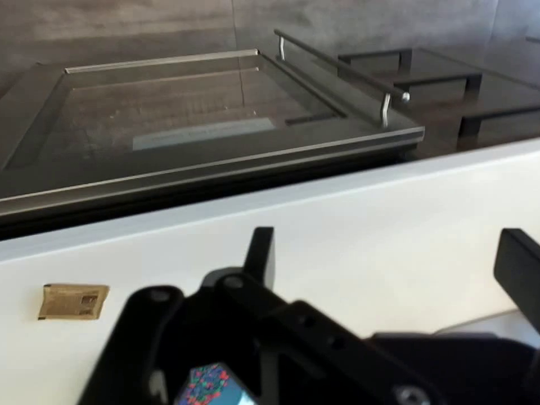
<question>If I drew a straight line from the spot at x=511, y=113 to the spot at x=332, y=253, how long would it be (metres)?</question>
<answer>The straight-line distance between the spot at x=511, y=113 and the spot at x=332, y=253 is 0.45 m.</answer>
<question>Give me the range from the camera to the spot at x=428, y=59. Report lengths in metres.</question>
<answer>The estimated depth of the spot at x=428, y=59 from the camera is 1.15 m.</answer>
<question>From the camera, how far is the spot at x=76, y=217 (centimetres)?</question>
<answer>The depth of the spot at x=76, y=217 is 47 cm.</answer>
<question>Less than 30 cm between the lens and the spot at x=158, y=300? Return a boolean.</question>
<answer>True</answer>
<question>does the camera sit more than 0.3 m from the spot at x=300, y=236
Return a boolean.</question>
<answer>True</answer>
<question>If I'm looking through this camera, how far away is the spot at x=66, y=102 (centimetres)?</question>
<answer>From the viewpoint of this photo, the spot at x=66, y=102 is 86 cm away.</answer>
